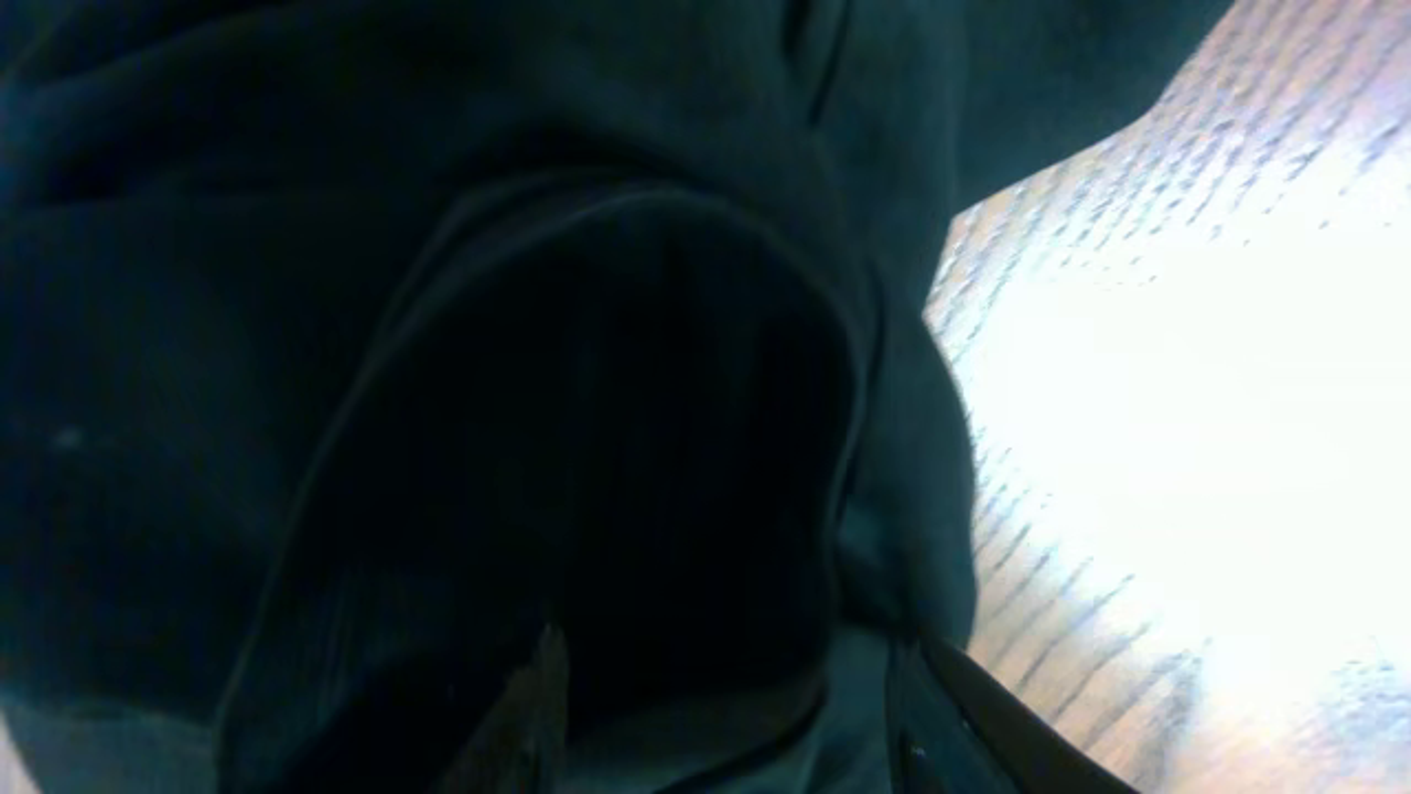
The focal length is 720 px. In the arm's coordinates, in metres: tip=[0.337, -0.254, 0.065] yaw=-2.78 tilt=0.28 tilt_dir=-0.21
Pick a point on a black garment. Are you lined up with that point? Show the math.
Black garment: pixel (472, 371)
Where the gripper would land: (739, 561)
Gap right in the picture ≈ -0.039 m
Gap up in the picture ≈ 0.032 m
Picture right, in the arm's axes = (cos(yaw), sin(yaw)) = (cos(-2.78), sin(-2.78)) = (-0.935, -0.354)
Picture up, in the arm's axes = (-sin(yaw), cos(yaw)) = (0.354, -0.935)
Move = gap right × picture right + gap up × picture up = -0.039 × (-0.935, -0.354) + 0.032 × (0.354, -0.935) = (0.048, -0.016) m
New position = tip + move = (0.337, -0.254) + (0.048, -0.016) = (0.385, -0.270) m
Length of the move = √(0.048² + (-0.016)²) = 0.051 m
Lined up (within 0.02 m)? 0.051 ≥ 0.02, so no
